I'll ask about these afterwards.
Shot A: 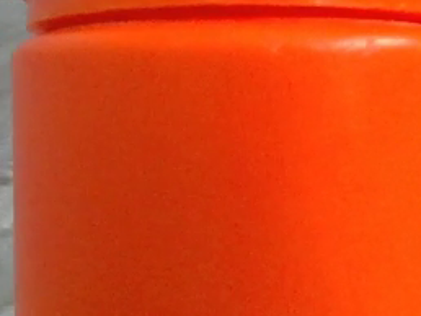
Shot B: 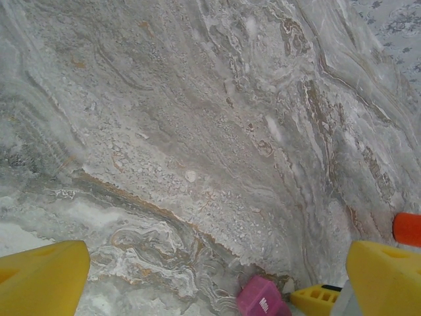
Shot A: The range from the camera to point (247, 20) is 5 cm.
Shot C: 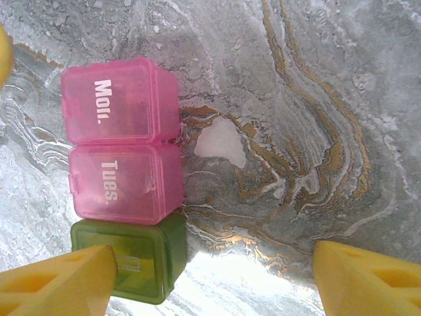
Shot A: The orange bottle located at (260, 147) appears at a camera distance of 5 cm.
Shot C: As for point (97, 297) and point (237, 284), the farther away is point (237, 284).
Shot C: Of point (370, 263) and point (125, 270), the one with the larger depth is point (125, 270).
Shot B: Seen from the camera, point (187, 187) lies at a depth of 22 cm.
